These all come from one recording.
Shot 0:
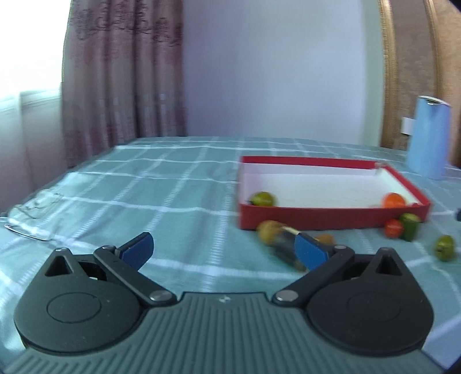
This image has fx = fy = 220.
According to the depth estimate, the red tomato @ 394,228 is 21 cm from the camera.
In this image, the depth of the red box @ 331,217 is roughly 23 cm.
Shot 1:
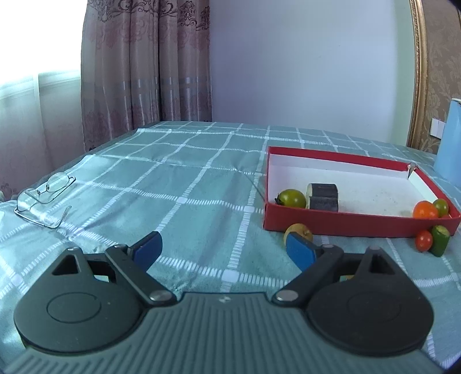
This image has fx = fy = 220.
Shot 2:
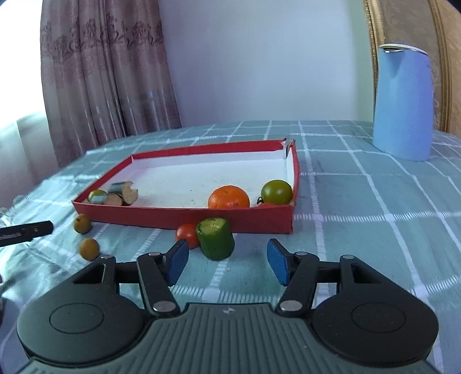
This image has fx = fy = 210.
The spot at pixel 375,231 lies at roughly 18 cm from the camera.
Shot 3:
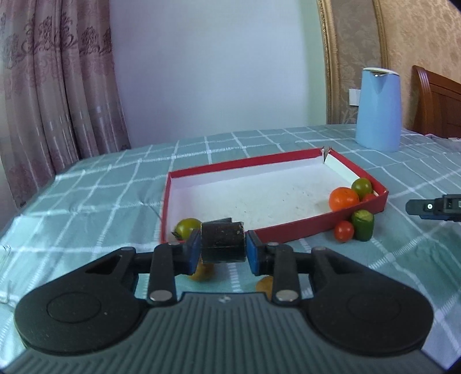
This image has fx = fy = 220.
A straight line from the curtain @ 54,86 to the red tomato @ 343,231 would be 108 cm long.
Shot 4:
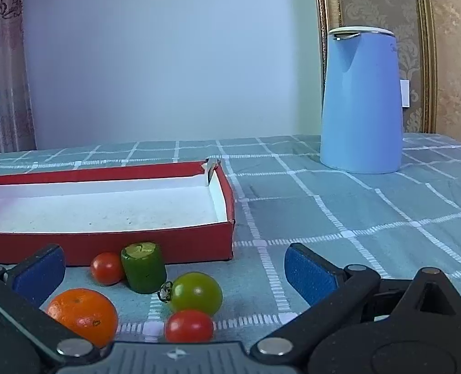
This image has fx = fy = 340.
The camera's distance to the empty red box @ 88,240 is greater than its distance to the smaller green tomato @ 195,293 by 5 cm.
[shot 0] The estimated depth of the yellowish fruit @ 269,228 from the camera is 22 cm.
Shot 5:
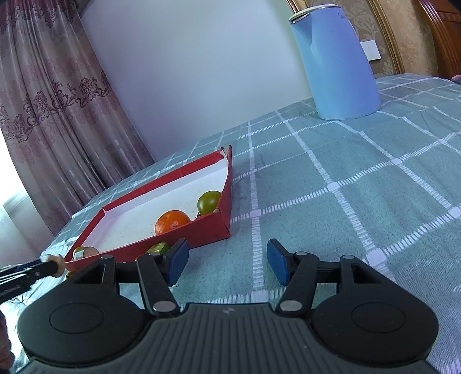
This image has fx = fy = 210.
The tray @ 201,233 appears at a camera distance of 22 cm.
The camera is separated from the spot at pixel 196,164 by 38 cm.
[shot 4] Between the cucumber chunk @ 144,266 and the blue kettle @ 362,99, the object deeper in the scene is the blue kettle.
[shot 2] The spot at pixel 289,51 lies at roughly 88 cm from the camera.
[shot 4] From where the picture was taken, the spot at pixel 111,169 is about 43 cm away.
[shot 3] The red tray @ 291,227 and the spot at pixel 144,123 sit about 124 cm from each other.
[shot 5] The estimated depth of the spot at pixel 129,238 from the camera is 32 cm.
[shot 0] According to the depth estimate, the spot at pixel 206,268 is 19 cm from the camera.
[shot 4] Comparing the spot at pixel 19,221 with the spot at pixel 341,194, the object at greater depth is the spot at pixel 341,194.
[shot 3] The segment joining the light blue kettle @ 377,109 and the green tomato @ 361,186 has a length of 33 cm.
